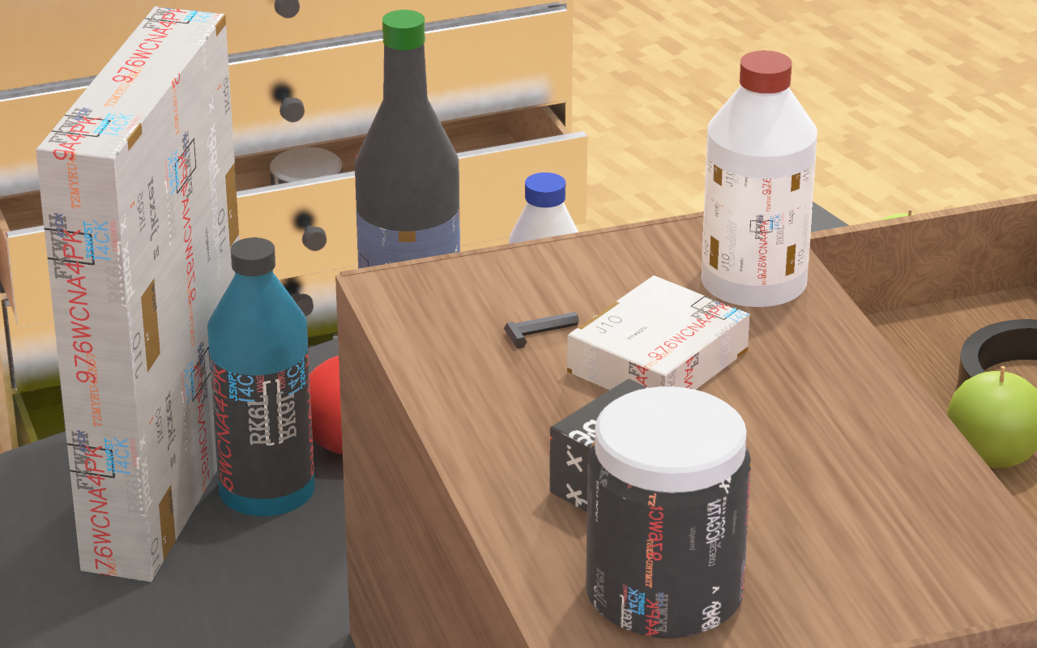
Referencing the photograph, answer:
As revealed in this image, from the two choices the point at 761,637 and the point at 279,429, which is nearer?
the point at 761,637

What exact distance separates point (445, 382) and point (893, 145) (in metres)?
2.377

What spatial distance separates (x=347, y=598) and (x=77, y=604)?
18.3 cm

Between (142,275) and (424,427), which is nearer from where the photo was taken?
(424,427)

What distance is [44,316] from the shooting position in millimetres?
2955

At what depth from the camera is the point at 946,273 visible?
5.889 feet

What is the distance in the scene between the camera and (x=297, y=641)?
1.805 metres

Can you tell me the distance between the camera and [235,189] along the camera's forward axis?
192.5cm

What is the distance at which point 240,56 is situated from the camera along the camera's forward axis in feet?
10.570

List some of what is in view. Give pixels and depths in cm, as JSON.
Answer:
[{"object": "box", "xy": [658, 338], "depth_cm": 155.3}, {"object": "bottle", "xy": [759, 189], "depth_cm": 158.9}]

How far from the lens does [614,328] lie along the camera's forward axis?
156.2 cm

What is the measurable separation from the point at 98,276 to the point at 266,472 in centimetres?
23.6

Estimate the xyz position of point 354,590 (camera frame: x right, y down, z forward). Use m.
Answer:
(-0.107, 0.173, 1.772)

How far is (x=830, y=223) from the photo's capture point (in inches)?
89.43

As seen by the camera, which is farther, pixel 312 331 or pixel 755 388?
pixel 312 331

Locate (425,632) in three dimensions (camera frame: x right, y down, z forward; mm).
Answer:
(-54, 180, 1586)

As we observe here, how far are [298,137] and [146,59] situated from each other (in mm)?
1237

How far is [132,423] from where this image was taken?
5.868ft
